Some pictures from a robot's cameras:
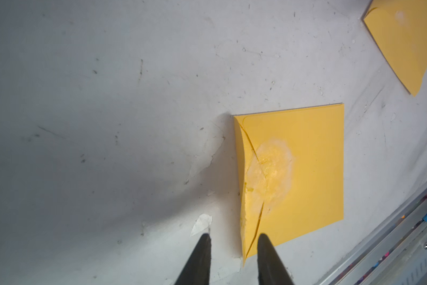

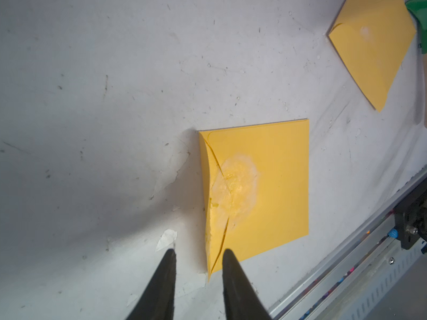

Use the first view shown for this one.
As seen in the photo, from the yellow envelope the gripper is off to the left.
